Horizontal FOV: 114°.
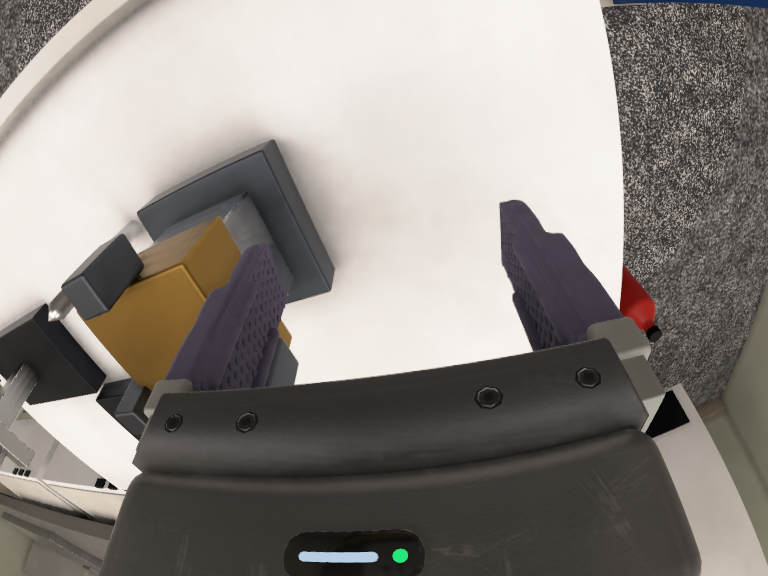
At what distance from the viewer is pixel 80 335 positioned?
0.342 meters

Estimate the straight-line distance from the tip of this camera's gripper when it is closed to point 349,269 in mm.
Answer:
144

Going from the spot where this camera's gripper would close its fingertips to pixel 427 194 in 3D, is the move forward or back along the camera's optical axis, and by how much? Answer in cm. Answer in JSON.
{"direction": "forward", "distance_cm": 10.6}

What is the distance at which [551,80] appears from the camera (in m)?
0.209

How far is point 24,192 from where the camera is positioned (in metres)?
0.239

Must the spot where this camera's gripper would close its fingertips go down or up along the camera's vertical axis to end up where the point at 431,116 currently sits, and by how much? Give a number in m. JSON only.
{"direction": "up", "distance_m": 0.094}

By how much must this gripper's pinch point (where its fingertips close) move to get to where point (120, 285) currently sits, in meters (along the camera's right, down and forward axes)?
(-0.112, 0.014, -0.017)

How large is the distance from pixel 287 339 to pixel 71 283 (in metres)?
0.121

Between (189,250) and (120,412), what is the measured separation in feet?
0.359

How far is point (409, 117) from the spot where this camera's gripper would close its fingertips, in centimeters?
12.0

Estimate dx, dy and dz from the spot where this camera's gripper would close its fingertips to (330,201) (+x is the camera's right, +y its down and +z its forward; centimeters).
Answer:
(-3.8, -4.6, 10.9)

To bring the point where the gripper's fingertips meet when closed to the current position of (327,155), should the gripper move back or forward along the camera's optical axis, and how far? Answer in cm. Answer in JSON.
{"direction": "forward", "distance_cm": 8.9}

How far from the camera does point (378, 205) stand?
0.264 meters

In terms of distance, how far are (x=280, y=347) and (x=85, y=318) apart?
9.2cm

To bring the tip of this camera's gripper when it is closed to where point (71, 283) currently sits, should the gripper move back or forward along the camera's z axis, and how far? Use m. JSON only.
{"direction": "back", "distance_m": 0.034}

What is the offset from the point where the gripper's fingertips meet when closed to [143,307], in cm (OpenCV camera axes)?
(-11.0, 2.3, -0.2)

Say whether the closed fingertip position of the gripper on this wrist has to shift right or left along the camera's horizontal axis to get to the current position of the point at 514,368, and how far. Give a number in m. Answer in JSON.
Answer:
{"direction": "right", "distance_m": 0.022}

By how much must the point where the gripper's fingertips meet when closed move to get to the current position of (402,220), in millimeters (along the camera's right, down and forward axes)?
(12, -33, 118)

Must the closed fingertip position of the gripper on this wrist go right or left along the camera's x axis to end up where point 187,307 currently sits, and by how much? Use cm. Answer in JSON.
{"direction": "left", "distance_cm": 8.5}

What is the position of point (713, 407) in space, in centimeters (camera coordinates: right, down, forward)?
(228.9, 83.0, 189.0)
